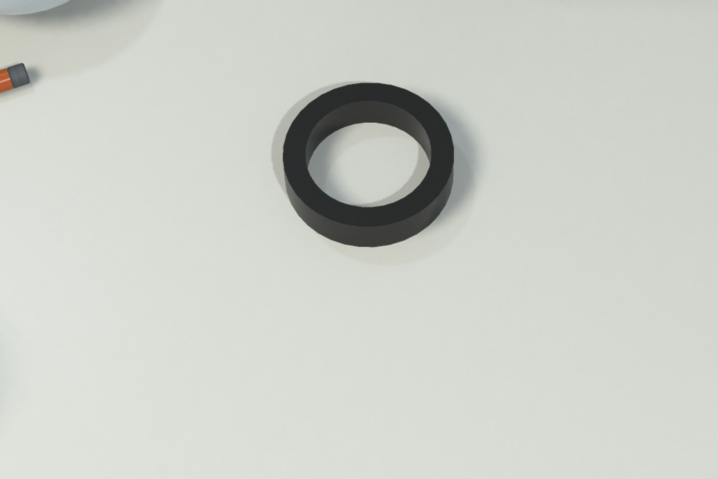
Q: Depth reading at the spot at (293,127) (feet)? Reply in plain English.
A: The spot at (293,127) has a depth from the camera of 4.0 ft.
Q: Compute the depth of the spot at (703,13) in camera coordinates. [feet] Reply in plain English.
A: The spot at (703,13) lies at roughly 4.2 ft from the camera.
Q: How far is the spot at (387,105) from me, looking through this camera (feet)? Reply in plain English.
A: The range from the camera to the spot at (387,105) is 4.1 ft.
Q: Is the spot at (538,34) less than 3 ft from the camera? (Y/N)
A: N.
Q: The spot at (283,246) is how far from the camera (feet)? Reply in plain English.
A: The z-distance from the camera to the spot at (283,246) is 4.0 ft.
Q: Camera-to-spot at (402,98) range (feet)? Reply in plain English.
A: From the lens, the spot at (402,98) is about 4.1 ft away.
Q: What's the depth to the spot at (539,40) (feet)? Reply in plain English.
A: Measured from the camera, the spot at (539,40) is 4.2 ft away.
Q: How far is the spot at (402,98) away from the spot at (539,40) (feet)? Reply in plain English.
A: The actual distance between the spot at (402,98) and the spot at (539,40) is close to 0.4 ft.
